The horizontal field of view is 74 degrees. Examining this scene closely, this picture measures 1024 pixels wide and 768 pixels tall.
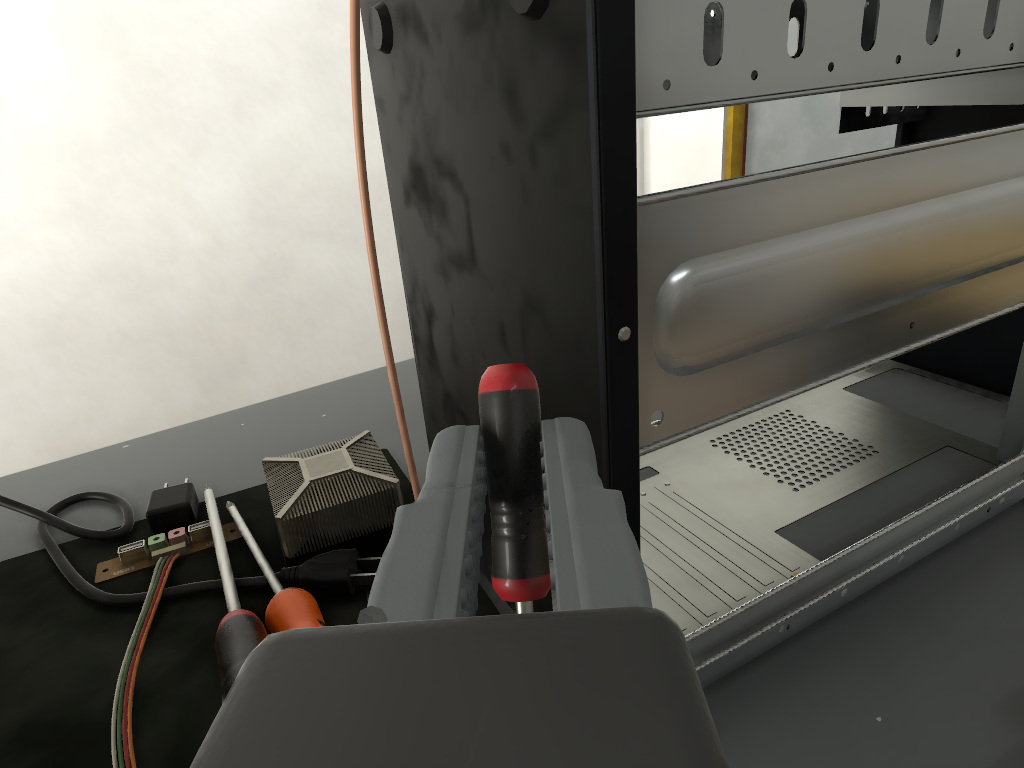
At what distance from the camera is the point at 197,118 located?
1722 millimetres

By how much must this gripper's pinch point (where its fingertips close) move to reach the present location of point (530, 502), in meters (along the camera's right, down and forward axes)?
(0.004, 0.011, -0.008)

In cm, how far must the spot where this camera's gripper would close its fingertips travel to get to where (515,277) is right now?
9.0

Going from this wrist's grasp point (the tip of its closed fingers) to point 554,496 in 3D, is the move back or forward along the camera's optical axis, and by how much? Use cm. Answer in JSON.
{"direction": "back", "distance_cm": 3.9}

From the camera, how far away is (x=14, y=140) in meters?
1.547

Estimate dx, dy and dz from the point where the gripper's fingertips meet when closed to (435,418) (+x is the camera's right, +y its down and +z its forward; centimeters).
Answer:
(-4.2, 0.2, 20.0)

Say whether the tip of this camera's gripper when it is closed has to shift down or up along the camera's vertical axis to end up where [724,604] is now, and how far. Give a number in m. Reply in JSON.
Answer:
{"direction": "down", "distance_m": 0.090}

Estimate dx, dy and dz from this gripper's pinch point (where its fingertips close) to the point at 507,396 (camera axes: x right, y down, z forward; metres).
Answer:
(-0.001, -0.014, -0.008)

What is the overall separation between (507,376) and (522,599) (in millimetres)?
52

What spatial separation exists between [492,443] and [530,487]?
1.4cm

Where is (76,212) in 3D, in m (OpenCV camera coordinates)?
(-1.061, -0.418, 1.650)

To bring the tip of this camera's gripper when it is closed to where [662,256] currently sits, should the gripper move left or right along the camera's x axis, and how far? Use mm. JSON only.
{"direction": "right", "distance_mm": 46}

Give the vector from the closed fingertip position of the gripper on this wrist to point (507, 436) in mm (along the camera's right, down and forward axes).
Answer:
(-1, -5, -8)

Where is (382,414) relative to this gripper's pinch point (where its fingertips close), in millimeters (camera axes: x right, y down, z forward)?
(-107, 8, 391)

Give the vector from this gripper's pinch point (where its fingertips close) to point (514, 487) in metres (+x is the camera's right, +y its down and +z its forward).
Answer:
(0.000, 0.007, -0.009)

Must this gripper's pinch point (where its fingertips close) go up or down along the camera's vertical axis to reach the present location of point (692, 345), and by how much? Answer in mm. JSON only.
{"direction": "up", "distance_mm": 29}

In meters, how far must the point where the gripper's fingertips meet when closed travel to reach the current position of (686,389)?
0.088

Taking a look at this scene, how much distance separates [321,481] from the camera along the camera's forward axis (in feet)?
1.252

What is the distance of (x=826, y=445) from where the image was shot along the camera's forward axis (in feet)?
1.490
